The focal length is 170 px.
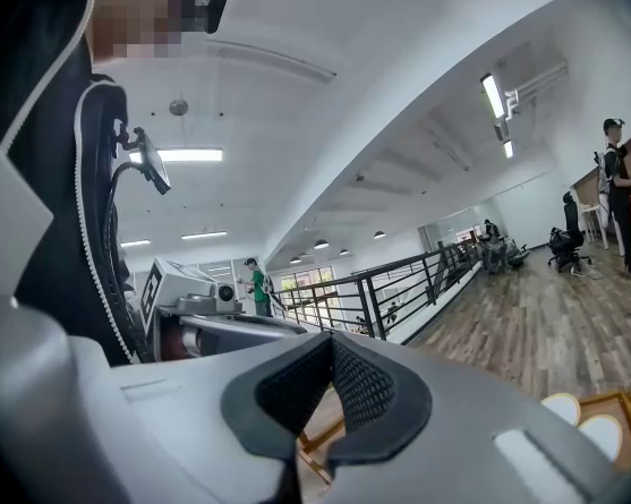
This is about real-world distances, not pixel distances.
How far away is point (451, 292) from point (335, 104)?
3.868 metres

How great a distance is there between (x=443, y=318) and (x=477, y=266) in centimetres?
358.1

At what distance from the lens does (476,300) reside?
204.2cm

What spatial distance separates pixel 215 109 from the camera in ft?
6.158

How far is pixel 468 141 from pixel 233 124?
5.294 m

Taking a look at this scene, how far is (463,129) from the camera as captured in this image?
2484 mm

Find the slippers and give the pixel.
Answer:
(588, 421)

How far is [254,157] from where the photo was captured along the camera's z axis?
3.075m

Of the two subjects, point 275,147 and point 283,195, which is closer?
point 275,147

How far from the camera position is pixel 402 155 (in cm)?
358.4

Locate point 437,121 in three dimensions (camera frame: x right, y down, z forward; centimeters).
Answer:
(241.7, -265.9, 239.0)

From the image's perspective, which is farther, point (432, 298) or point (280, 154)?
point (280, 154)

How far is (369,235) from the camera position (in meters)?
7.924

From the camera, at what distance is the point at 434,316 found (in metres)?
2.149

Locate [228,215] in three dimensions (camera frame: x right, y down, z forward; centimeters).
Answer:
(-280.1, -113.6, 513.9)

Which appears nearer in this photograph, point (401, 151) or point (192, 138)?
point (192, 138)

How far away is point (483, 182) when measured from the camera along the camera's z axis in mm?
3782

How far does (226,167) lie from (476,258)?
24.980 feet
